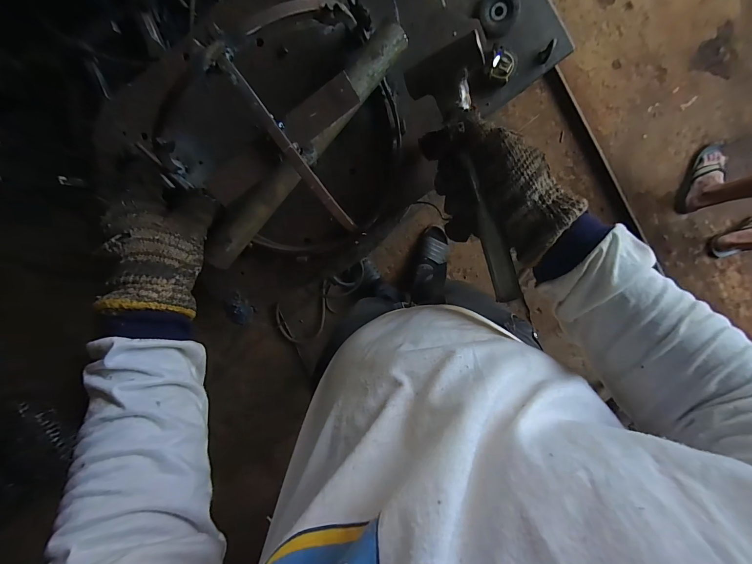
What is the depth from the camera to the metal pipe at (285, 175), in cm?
32.0
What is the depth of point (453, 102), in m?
0.287
